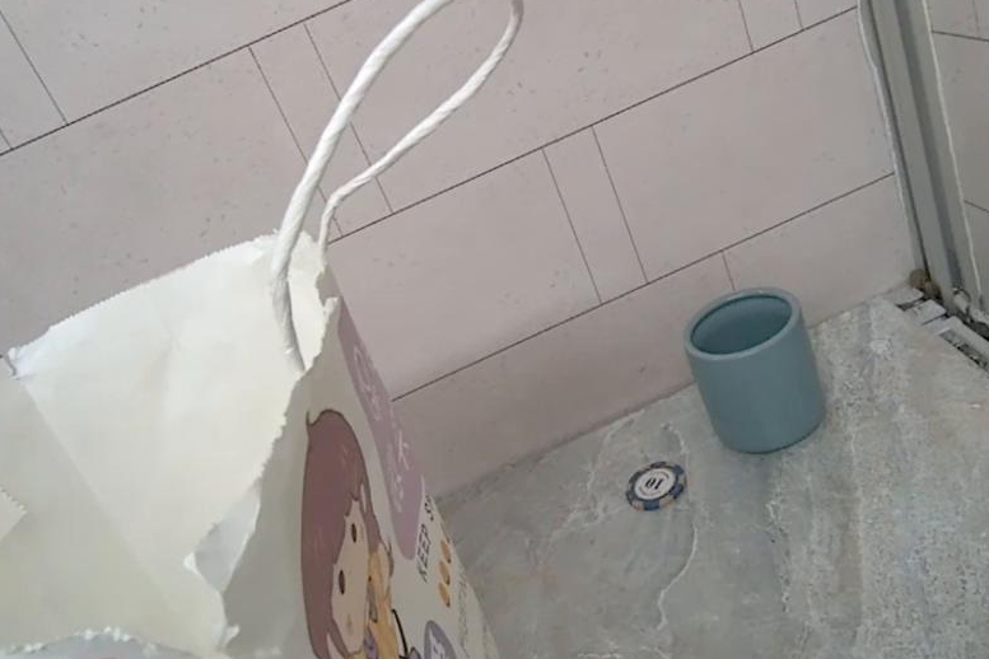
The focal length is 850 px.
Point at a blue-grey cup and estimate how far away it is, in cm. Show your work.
Position in the image: (775, 369)
Endpoints: (732, 293), (779, 447)
Size in pixels = √((779 - 732)² + (447 - 293)²) = 161 px
Actual size ≈ 9.9 cm
Distance = focal length · actual size / size in pixels = 850 · 9.9 / 161 = 52.3 cm
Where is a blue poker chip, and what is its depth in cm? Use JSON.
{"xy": [657, 486], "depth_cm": 54.9}
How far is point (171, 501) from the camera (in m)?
0.366
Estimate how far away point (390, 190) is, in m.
0.589
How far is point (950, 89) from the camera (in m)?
0.588
